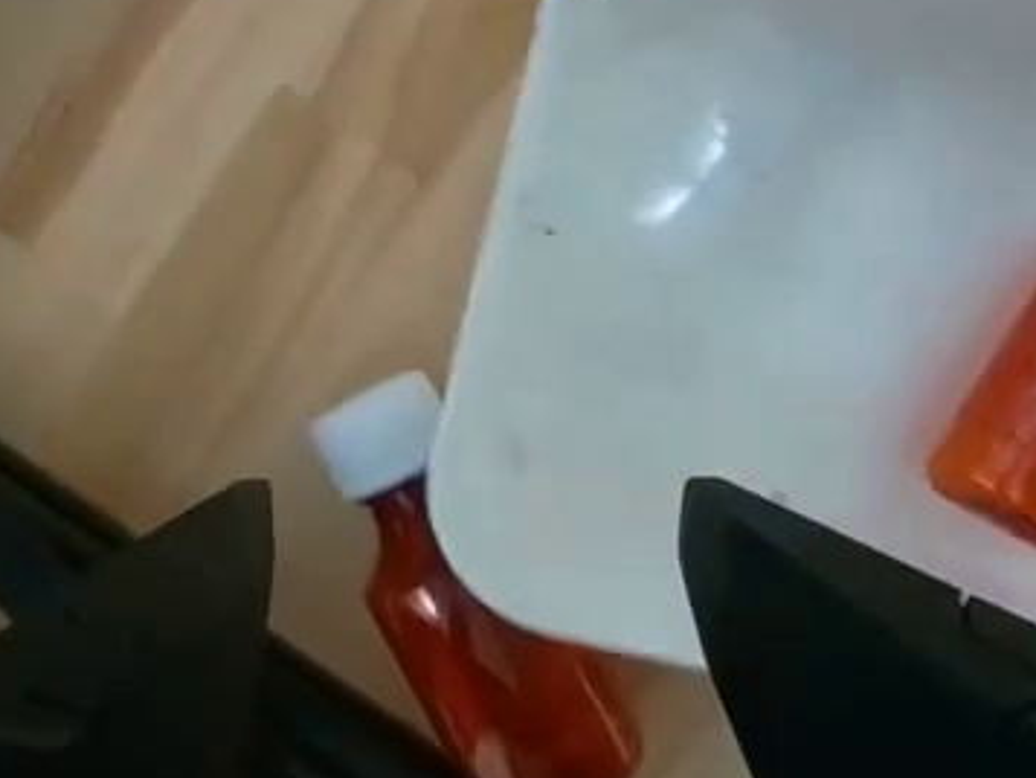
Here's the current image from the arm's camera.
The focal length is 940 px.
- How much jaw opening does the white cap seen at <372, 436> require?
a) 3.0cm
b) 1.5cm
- a
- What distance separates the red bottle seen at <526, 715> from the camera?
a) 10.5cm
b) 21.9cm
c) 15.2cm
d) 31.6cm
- b
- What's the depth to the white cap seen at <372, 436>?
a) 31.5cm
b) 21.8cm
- b
